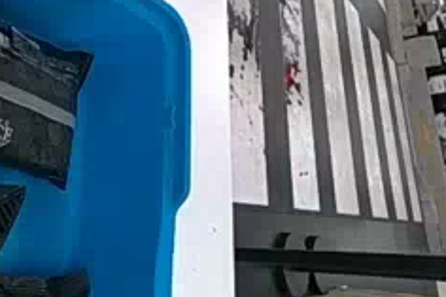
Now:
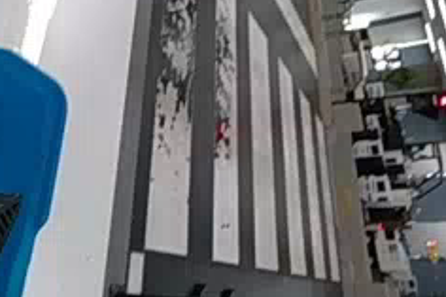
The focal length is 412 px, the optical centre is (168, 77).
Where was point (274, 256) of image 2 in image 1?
[355, 200]
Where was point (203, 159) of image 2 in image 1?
[275, 107]
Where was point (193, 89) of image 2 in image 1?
[259, 35]
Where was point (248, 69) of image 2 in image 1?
[313, 8]
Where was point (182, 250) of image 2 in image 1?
[263, 200]
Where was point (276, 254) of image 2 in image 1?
[356, 198]
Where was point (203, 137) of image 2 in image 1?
[273, 84]
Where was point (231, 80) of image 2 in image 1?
[297, 22]
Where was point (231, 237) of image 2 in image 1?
[310, 184]
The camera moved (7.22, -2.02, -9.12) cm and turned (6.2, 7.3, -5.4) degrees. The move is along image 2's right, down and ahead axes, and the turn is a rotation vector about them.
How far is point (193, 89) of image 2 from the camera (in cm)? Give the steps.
Same point in image 1: (259, 35)
Lens distortion: small
Without the rotation = (259, 35) rotated by (-6.2, -7.3, 5.4) degrees = (206, 86)
Shift in x = 206 − 193 = 13 px
Pixels from centre = 206 − 168 = 38 px
Depth = (focal length × move right − pixels from centre × move ahead) / shift = (412 × 7.22 − 38 × (-9.12)) / 13 = (2974.64 − (-346.56)) / 13 = 3321.2 / 13 = 255.5 cm
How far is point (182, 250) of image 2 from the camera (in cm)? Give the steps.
Same point in image 1: (263, 200)
Lens distortion: small
Without the rotation = (263, 200) rotated by (-6.2, -7.3, 5.4) degrees = (197, 254)
Shift in x = 197 − 182 = 15 px
Pixels from centre = 197 − 168 = 29 px
Depth = (focal length × move right − pixels from centre × move ahead) / shift = (412 × 7.22 − 29 × (-9.12)) / 15 = (2974.64 − (-264.48)) / 15 = 3239.12 / 15 = 215.9 cm
